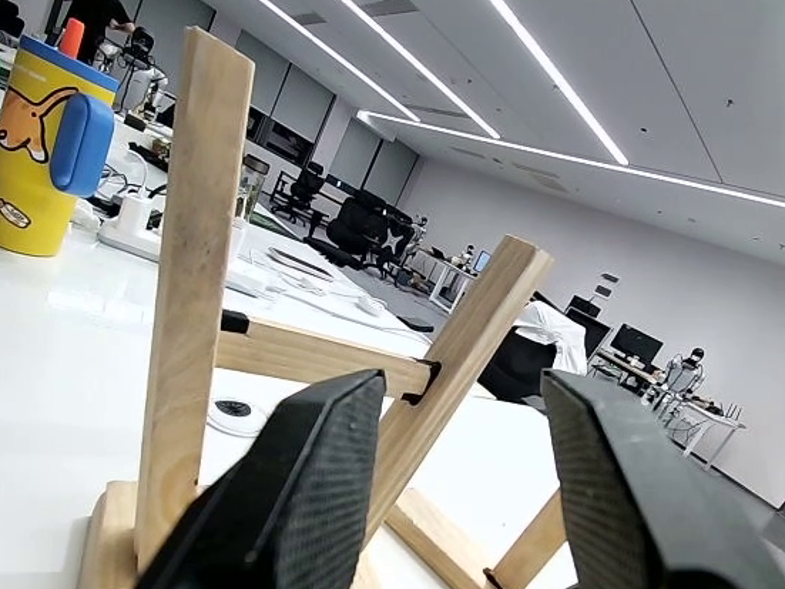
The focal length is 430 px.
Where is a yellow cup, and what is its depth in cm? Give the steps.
Location: (34, 160)
Edge pixels: (22, 255), (81, 29)
Span in the image = √((81 - 22)² + (255 - 29)²) = 234 px
Actual span ≈ 23.9 cm
Depth = focal length × actual span / span in the image = 430 × 23.9 / 234 = 43.9 cm
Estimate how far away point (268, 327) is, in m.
0.19
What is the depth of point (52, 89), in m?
0.42
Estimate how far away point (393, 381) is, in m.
0.24
